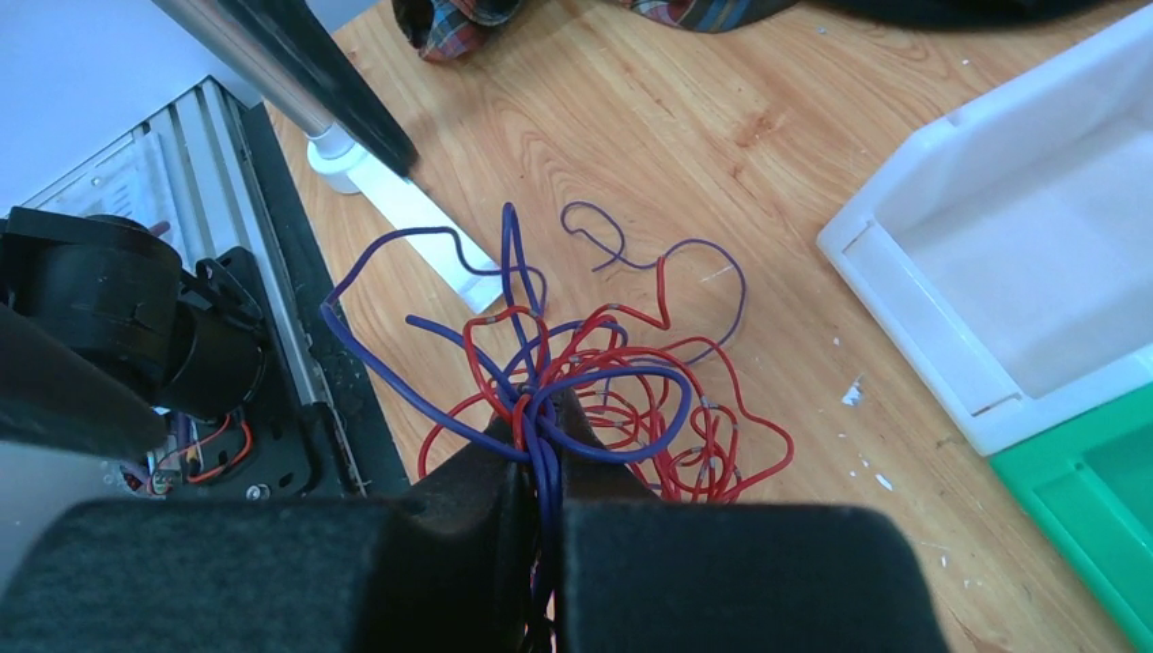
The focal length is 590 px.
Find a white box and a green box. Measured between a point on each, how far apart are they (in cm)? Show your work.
White box: at (986, 244), depth ≈ 28.9 cm
Green box: at (1074, 472), depth ≈ 21.0 cm
Offset across the image ≈ 9.7 cm
Depth offset = 28.9 - 21.0 = 7.9 cm
Distance = √(offset across the image² + depth offset²) = √(9.7² + 7.9²) = 12.5 cm
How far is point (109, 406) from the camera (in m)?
0.113
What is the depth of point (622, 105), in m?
0.387
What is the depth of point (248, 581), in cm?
3.1
